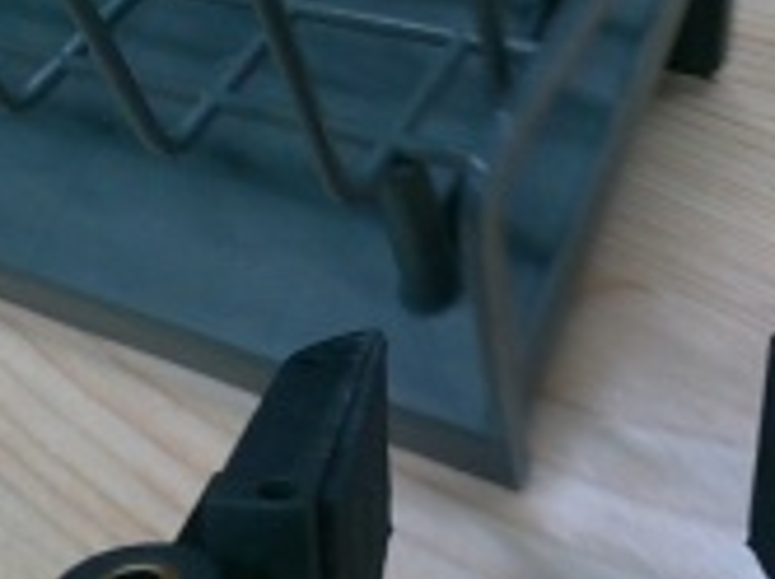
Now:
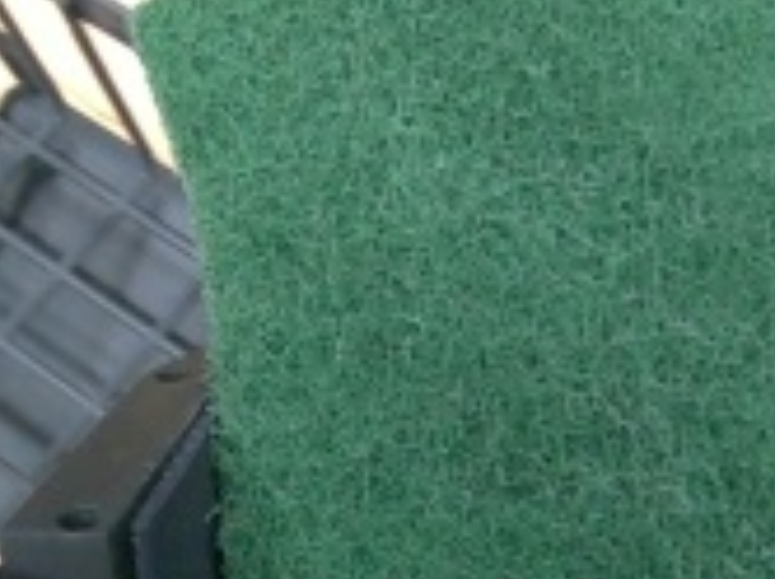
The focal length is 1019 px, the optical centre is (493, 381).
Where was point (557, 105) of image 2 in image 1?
out of view
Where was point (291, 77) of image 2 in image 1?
out of view
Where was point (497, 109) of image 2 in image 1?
out of view
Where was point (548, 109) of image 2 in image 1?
out of view
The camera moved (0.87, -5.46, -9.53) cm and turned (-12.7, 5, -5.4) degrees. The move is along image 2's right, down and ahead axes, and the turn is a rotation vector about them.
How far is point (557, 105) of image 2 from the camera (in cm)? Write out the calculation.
Same point in image 1: out of view, so can't triangulate
Depth by eye ≈ 7.1 cm
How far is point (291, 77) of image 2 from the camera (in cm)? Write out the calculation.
Same point in image 1: out of view, so can't triangulate
Depth by eye ≈ 7.2 cm
